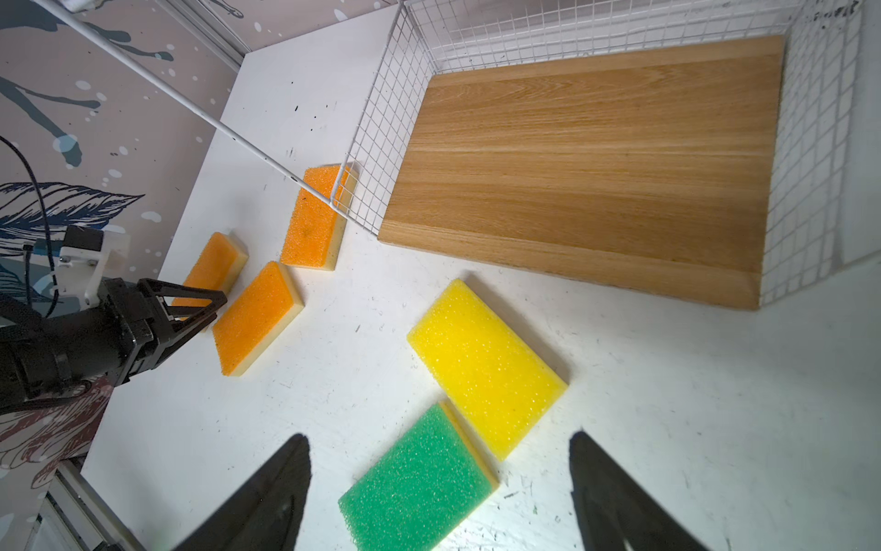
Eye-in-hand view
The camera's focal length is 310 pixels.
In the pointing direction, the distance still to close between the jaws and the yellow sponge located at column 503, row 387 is 10.3 cm.
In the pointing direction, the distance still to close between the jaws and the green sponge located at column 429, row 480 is 7.7 cm.
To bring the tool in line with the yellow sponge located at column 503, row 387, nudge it right.
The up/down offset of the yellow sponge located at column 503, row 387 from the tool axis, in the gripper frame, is 8.4 cm down.
